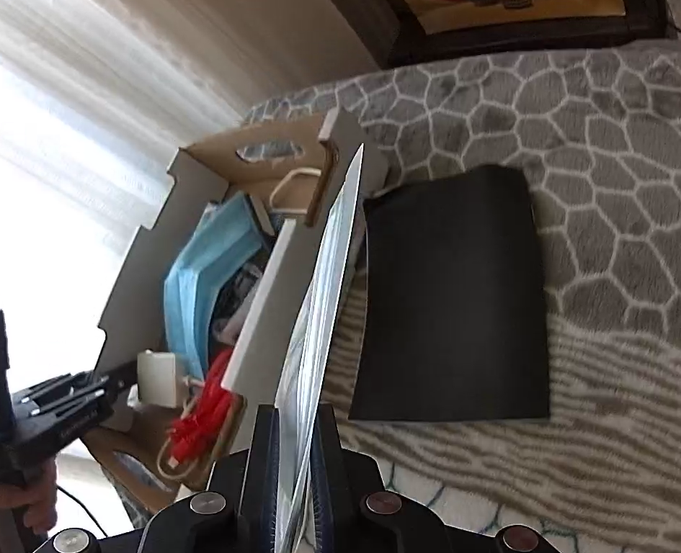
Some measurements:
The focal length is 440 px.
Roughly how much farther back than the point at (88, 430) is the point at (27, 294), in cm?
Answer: 22.0 cm
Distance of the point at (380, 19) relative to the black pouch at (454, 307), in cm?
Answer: 63.2 cm
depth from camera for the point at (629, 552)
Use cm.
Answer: 12.9 cm
